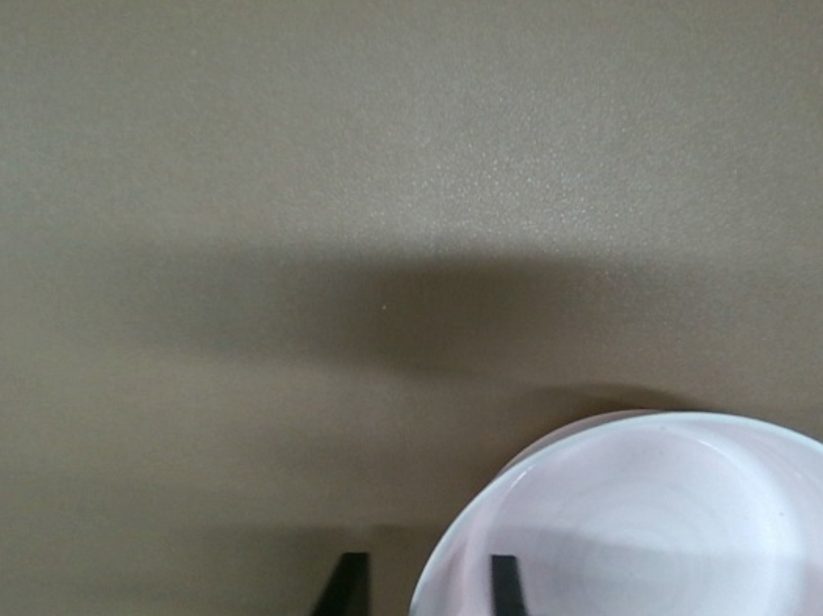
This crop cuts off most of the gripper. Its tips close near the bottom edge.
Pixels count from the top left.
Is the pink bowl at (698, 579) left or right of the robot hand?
right
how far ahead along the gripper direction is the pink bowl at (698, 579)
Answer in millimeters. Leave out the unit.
7
